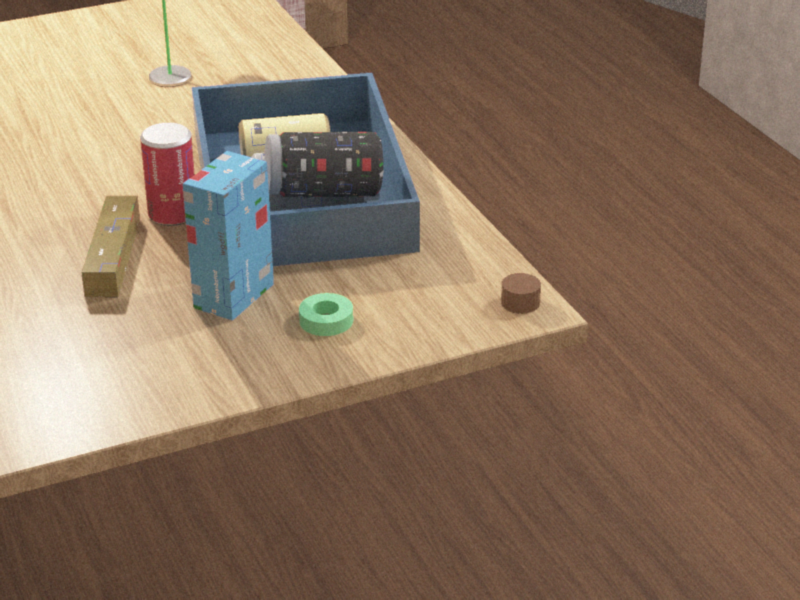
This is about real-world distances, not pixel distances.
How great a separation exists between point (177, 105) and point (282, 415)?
77.1 centimetres

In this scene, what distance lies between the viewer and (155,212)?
2205mm

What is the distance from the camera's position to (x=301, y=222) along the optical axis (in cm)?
210.2

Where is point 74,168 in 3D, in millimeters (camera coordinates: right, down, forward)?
(-454, -184, 2348)

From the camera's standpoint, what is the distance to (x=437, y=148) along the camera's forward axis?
13.488 feet

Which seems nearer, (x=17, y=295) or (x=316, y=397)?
(x=316, y=397)

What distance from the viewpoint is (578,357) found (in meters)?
3.364

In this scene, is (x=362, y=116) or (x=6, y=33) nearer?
(x=362, y=116)

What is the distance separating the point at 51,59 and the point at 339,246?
0.767 m

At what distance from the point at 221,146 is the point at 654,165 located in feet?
6.086

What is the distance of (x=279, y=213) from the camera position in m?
2.091

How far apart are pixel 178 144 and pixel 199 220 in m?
0.217

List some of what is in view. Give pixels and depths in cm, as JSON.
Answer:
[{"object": "can", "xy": [166, 171], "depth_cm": 216.6}]

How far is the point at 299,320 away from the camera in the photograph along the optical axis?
2019 millimetres

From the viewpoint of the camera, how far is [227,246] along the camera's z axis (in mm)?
1968

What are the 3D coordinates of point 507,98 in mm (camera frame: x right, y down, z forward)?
(277, -520, 4339)

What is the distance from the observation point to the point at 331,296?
2034 millimetres

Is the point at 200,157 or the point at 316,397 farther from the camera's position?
the point at 200,157
